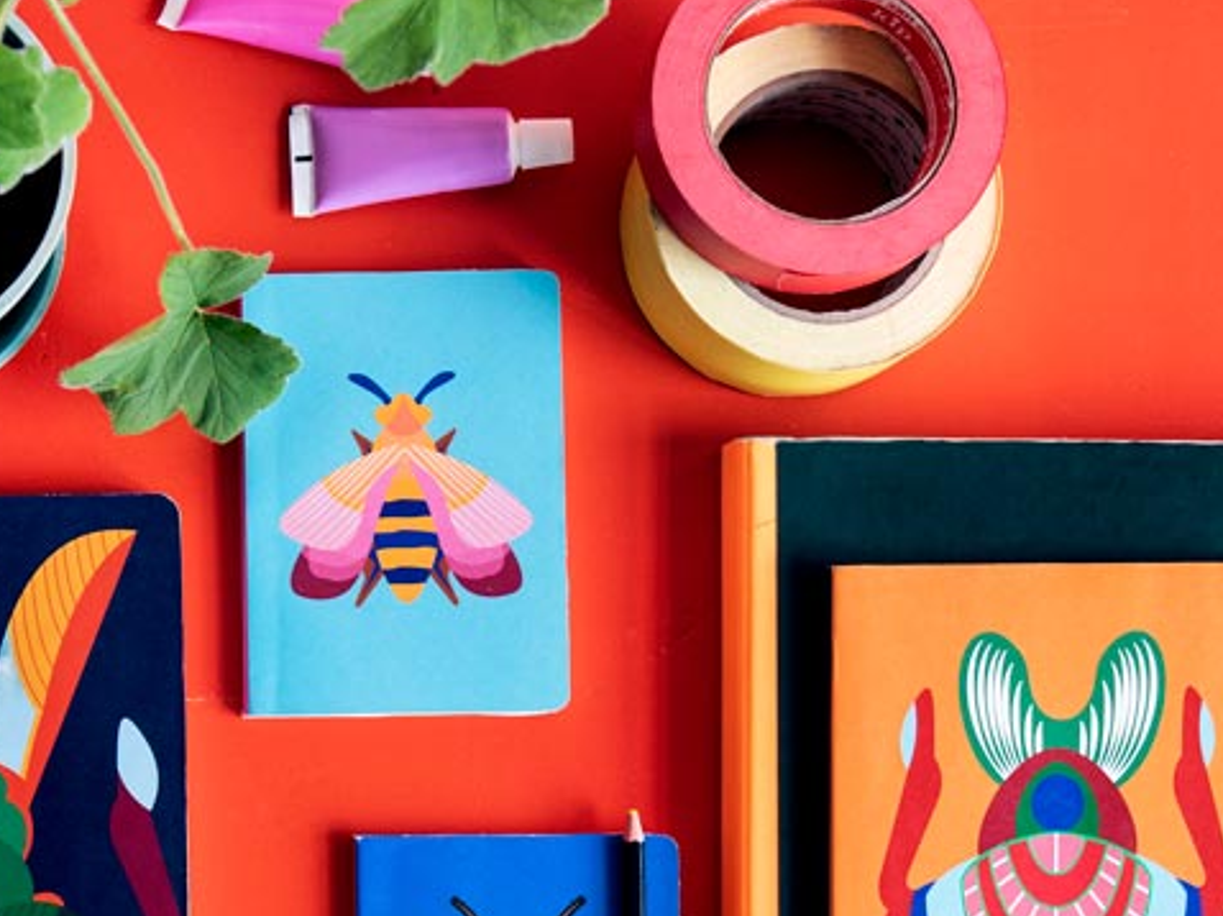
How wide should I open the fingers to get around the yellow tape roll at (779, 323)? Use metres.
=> 0.112
